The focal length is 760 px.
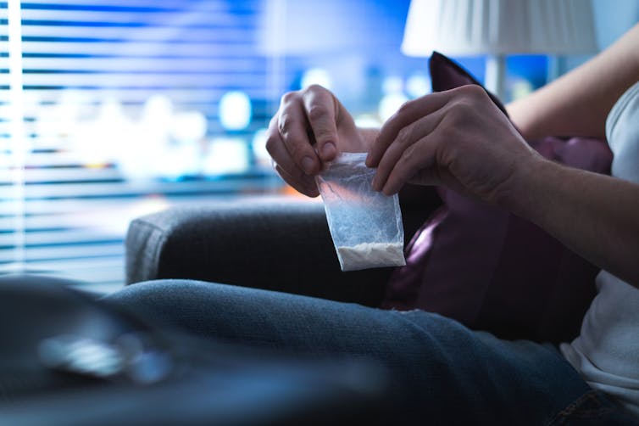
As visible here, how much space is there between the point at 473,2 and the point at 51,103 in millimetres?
1601

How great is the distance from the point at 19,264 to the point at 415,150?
216 cm

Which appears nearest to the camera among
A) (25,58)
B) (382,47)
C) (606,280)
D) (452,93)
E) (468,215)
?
(452,93)

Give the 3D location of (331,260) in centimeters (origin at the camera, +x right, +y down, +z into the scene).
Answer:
(2, 8, 129)

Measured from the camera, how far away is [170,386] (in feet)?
1.22

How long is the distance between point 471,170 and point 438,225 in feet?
1.44

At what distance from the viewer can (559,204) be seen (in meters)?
0.76

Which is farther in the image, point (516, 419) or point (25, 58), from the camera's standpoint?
point (25, 58)

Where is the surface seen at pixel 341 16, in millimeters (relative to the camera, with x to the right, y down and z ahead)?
(86, -776, 2996)

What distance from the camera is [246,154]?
3.02 m

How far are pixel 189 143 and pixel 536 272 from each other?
203cm

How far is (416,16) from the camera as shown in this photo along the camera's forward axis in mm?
1923

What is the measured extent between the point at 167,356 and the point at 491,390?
0.53 meters

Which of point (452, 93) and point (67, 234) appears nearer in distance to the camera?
point (452, 93)

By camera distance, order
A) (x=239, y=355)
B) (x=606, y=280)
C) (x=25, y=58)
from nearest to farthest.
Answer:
(x=239, y=355)
(x=606, y=280)
(x=25, y=58)

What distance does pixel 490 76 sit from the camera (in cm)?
202

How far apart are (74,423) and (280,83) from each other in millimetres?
2727

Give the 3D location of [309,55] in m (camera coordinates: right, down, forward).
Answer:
(-0.04, -0.62, 2.99)

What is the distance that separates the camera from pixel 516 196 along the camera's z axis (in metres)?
0.79

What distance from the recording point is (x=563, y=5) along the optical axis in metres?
1.82

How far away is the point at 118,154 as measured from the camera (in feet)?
9.32

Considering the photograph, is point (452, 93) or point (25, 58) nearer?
point (452, 93)

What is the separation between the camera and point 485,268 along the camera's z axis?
46.2 inches
